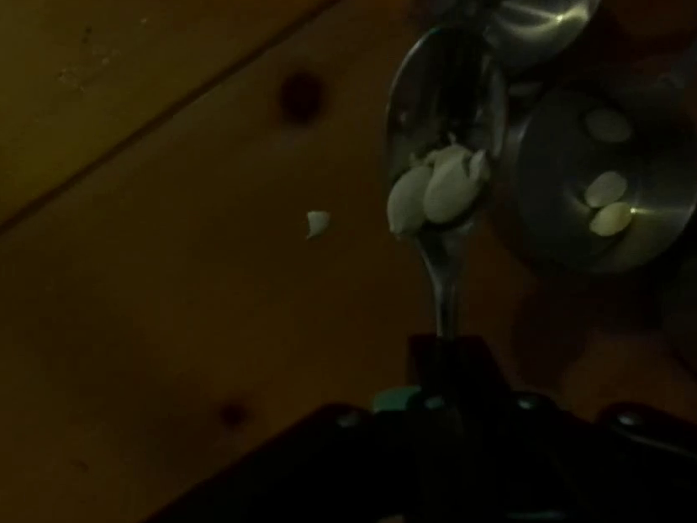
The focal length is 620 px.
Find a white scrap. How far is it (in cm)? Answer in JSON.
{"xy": [605, 190], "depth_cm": 24.8}
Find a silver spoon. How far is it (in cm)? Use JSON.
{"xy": [448, 89], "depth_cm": 15.9}
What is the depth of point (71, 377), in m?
0.228
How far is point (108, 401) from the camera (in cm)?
23.1
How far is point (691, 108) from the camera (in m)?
0.253
